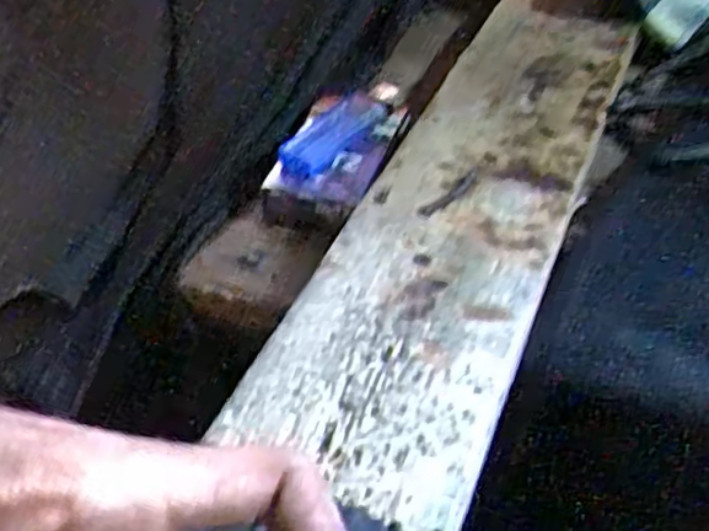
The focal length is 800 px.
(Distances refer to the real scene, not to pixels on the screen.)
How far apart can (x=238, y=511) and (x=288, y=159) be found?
0.251m

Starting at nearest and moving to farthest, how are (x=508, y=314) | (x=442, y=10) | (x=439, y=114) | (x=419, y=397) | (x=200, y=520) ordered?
1. (x=200, y=520)
2. (x=419, y=397)
3. (x=508, y=314)
4. (x=439, y=114)
5. (x=442, y=10)

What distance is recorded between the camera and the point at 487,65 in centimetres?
47.7

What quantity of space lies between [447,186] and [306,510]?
0.757ft

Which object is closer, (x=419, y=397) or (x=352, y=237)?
(x=419, y=397)

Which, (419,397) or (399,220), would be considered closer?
(419,397)

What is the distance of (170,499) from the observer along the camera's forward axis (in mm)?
176

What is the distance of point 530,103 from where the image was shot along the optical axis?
0.443m

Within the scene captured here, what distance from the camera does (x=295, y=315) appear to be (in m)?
0.323

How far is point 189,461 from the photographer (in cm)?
18.3

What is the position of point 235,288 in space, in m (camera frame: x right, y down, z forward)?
(-0.057, 0.011, 0.380)

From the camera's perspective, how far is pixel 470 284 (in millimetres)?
338

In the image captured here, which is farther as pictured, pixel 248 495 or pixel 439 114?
pixel 439 114

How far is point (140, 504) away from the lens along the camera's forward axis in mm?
171

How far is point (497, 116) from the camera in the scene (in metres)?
0.434

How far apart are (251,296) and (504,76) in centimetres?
20.1

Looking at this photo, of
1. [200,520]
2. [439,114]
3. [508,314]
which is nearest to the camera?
[200,520]

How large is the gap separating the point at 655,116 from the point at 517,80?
7.7 centimetres

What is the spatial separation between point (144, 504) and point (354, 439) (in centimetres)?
11.9

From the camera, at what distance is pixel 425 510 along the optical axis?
261mm

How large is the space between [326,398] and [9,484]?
143 millimetres

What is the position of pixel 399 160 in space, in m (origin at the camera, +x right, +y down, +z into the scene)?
(0.023, -0.054, 0.411)

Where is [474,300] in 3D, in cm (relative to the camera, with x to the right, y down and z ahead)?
(4.9, 1.4, 33.1)
